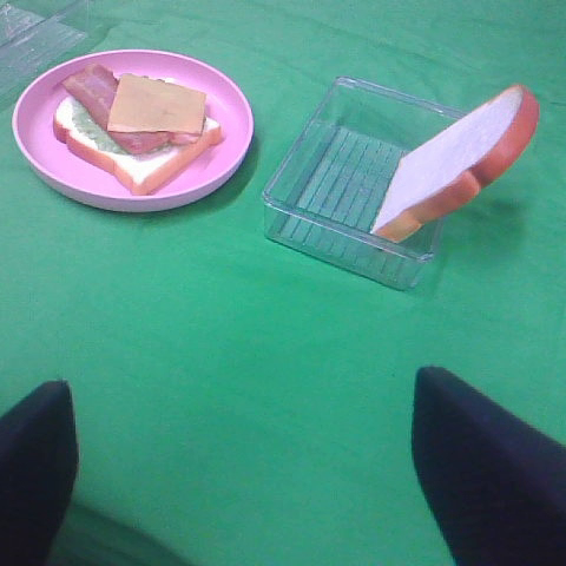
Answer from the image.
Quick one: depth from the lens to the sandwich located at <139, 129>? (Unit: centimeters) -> 49.7 cm
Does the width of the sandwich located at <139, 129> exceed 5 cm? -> yep
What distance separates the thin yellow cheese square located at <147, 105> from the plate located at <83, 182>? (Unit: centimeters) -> 9.2 cm
